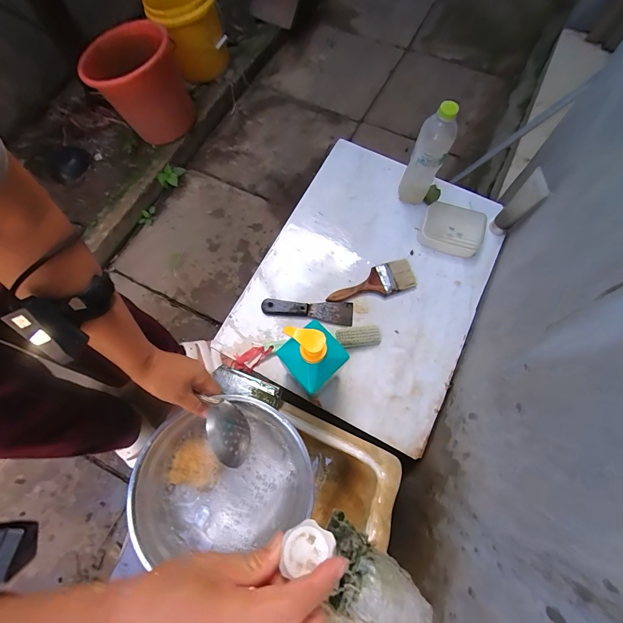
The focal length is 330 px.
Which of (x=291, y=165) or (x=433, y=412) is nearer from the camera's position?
(x=433, y=412)

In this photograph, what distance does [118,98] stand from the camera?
3.723ft

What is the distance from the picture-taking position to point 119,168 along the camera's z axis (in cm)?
127.4

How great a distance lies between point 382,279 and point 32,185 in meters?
0.567

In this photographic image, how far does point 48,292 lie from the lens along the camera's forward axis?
1.095ft

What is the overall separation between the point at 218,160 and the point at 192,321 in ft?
2.225

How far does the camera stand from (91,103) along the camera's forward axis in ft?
4.361

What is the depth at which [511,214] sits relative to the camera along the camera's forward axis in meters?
0.702

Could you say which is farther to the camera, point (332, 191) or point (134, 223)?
point (134, 223)

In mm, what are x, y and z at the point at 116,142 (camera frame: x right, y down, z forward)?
(-764, -664, 1305)

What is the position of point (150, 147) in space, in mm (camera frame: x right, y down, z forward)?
(-611, -621, 1262)

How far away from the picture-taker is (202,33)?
1.213 meters

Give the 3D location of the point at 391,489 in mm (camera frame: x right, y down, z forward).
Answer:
(121, 270, 504)

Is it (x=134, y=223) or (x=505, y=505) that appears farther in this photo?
(x=134, y=223)

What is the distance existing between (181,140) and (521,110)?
143.7 cm

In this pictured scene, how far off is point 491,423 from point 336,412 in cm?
28.4

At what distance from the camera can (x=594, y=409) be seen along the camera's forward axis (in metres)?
0.267

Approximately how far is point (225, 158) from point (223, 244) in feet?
1.265

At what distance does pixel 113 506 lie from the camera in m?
0.925

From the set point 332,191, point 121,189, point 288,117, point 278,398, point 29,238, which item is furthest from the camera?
point 288,117

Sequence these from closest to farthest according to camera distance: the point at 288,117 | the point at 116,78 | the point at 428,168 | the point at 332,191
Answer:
1. the point at 428,168
2. the point at 332,191
3. the point at 116,78
4. the point at 288,117

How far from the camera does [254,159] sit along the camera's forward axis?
1308 mm

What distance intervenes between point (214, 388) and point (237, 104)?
1314 mm
